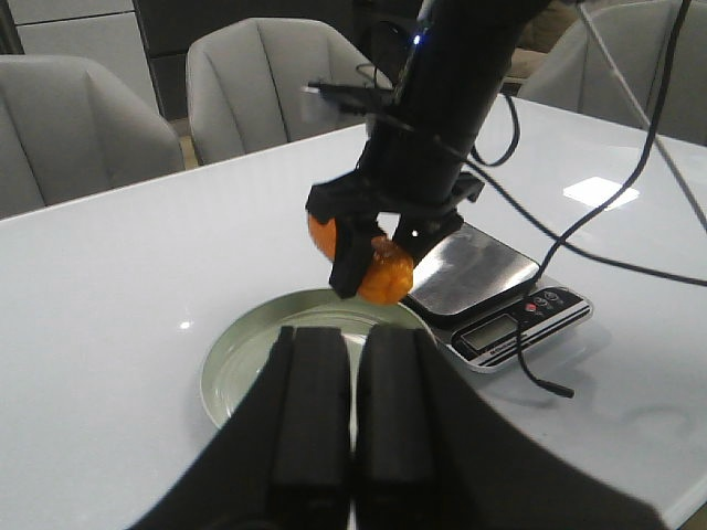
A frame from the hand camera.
Q: depth from camera for the spot at [63, 440]
[inches] Number only.
A: 16.9
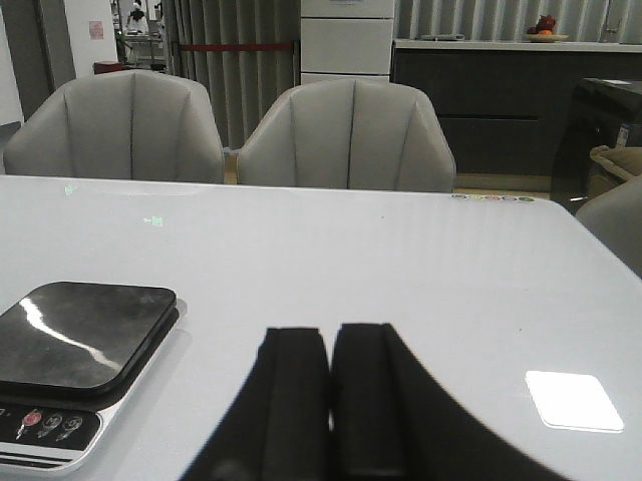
Q: depth from camera for the spot at [36, 410]
[inches] Number only.
A: 13.3
